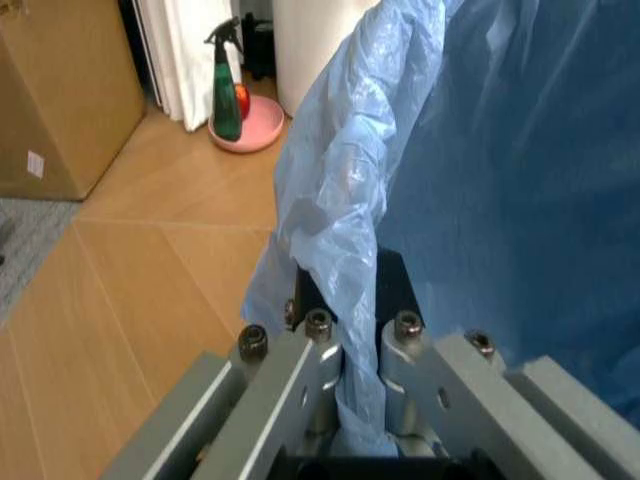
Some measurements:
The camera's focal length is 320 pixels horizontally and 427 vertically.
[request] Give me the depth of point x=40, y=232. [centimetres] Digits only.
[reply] 68.8
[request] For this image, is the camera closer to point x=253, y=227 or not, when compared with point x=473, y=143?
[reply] no
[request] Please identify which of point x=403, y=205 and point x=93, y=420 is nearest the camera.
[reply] point x=403, y=205
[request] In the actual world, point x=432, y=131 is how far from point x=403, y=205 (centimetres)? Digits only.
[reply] 4.0
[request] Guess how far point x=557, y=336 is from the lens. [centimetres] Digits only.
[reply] 20.6
